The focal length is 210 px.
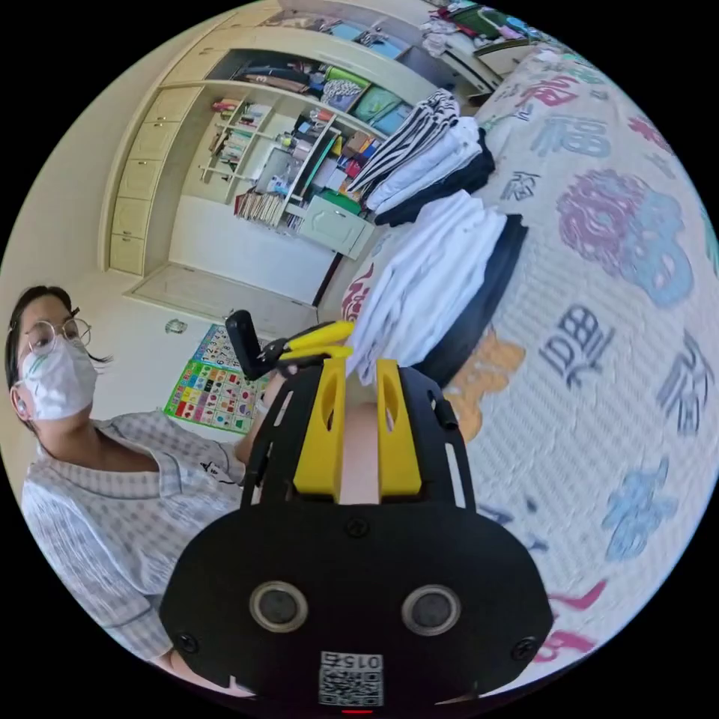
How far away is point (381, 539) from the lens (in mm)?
41

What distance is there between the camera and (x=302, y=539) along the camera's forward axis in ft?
0.134

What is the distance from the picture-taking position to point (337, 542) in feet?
0.134

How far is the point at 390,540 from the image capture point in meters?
0.041

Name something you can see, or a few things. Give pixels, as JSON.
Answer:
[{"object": "folded white shirt", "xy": [427, 277]}]

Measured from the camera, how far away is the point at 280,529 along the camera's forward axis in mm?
43
